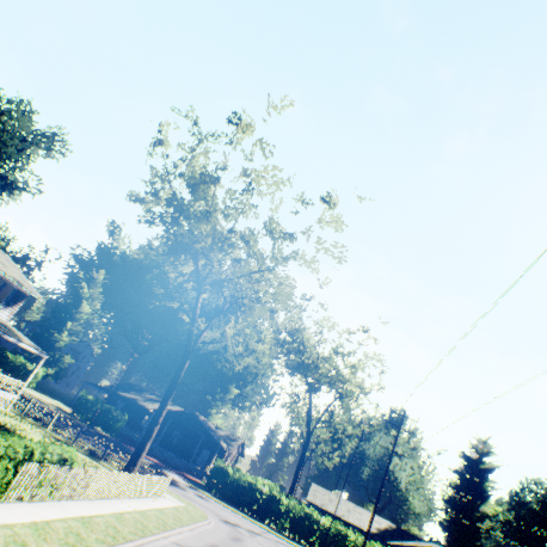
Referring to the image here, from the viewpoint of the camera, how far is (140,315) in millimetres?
68288

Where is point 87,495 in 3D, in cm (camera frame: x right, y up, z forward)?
(-803, -957, 1576)

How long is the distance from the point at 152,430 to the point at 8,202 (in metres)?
33.4

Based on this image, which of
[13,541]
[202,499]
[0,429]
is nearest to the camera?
[13,541]

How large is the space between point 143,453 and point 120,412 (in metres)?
23.1

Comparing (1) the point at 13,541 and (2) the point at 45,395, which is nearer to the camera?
(1) the point at 13,541

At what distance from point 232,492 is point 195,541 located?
73.1 ft

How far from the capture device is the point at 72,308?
54.3 m

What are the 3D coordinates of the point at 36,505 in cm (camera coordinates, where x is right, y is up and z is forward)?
(-798, -782, 1222)

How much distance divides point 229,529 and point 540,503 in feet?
174

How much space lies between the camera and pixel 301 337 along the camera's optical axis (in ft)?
177

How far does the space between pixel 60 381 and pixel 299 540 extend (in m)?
56.2

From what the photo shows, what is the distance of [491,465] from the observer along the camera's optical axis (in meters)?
60.2

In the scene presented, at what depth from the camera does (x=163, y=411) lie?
23.8m

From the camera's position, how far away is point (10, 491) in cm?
1177

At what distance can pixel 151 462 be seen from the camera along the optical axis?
37008 millimetres

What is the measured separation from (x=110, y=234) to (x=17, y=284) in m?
49.4

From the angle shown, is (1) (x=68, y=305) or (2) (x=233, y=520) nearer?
(2) (x=233, y=520)

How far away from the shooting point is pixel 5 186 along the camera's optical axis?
4072 centimetres

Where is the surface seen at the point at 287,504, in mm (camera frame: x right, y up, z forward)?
(1271, -23066, 36904)

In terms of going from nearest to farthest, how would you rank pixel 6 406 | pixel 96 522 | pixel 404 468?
pixel 96 522 → pixel 6 406 → pixel 404 468

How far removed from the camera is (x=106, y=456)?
83.7ft

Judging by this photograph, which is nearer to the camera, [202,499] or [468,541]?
[202,499]
